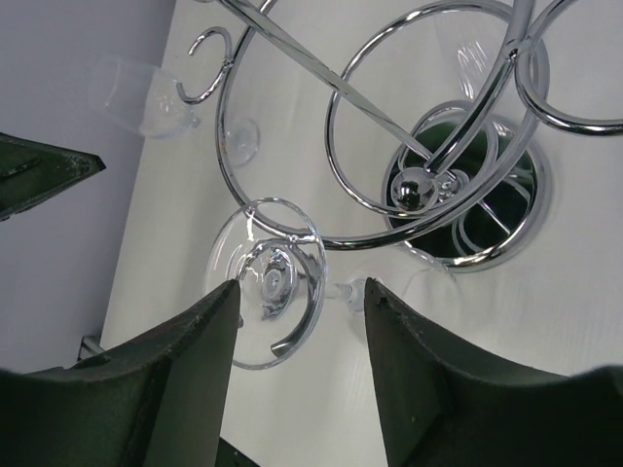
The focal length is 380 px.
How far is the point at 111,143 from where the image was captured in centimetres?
71.2

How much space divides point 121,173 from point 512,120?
0.678m

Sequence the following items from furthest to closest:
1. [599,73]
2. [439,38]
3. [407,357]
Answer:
[439,38]
[599,73]
[407,357]

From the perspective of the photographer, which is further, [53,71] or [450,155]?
[53,71]

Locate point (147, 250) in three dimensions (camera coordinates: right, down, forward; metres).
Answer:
(-0.278, 0.024, 0.646)

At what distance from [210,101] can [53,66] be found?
27.8 centimetres

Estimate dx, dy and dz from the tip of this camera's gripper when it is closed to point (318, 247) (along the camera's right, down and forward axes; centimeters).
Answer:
(0.7, -1.6, -0.2)

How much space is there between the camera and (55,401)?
44 millimetres

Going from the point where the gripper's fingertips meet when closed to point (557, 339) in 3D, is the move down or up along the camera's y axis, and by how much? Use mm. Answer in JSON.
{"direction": "down", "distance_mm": 59}

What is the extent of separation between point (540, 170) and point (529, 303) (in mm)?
107

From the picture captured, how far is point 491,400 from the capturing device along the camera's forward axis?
0.049 metres

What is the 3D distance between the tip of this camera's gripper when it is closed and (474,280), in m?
0.237

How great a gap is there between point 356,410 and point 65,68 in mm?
698

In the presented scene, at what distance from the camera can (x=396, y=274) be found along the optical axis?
0.378 metres

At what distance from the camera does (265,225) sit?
0.544 feet

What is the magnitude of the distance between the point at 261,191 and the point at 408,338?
0.432m

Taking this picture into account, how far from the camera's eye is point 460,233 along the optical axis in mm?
332

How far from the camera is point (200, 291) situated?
55.0cm

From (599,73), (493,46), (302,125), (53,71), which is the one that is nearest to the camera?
(599,73)

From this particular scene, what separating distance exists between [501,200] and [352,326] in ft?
0.616

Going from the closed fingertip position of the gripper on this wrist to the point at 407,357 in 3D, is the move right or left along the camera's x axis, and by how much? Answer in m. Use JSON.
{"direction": "right", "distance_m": 0.026}

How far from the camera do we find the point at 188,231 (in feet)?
1.919

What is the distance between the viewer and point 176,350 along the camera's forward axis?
0.081 metres

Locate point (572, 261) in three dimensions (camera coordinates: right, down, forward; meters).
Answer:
(0.204, 0.019, 0.294)

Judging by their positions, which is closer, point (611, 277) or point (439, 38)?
point (611, 277)

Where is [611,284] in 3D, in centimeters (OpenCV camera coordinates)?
(22.1, 3.5, 27.8)

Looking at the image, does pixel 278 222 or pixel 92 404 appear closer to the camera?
pixel 92 404
